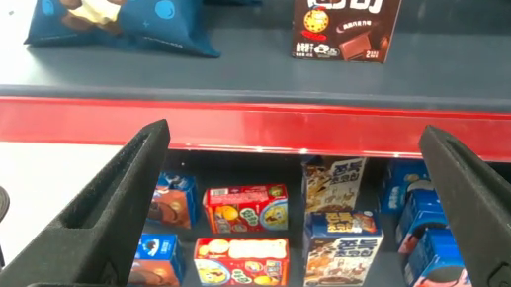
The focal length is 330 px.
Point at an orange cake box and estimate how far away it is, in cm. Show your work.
Location: (236, 261)
Endpoints: (195, 261), (288, 261)
Apparent size = 288 - 195 = 93 px
Real size ≈ 15.1 cm
Depth = focal length · real size / apparent size = 330 · 15.1 / 93 = 53.6 cm
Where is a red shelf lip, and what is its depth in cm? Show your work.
Location: (214, 127)
Endpoints: (268, 151), (269, 104)
Apparent size = √((269 - 268)² + (151 - 104)²) = 47 px
Real size ≈ 4.2 cm
Depth = focal length · real size / apparent size = 330 · 4.2 / 47 = 29.5 cm
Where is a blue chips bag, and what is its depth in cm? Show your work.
Location: (128, 9)
Endpoints: (36, 2), (201, 13)
Apparent size = √((201 - 36)² + (13 - 2)²) = 165 px
Real size ≈ 15.6 cm
Depth = focal length · real size / apparent size = 330 · 15.6 / 165 = 31.2 cm
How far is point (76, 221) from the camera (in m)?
0.08
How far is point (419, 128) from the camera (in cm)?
27.1
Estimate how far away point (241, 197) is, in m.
0.61
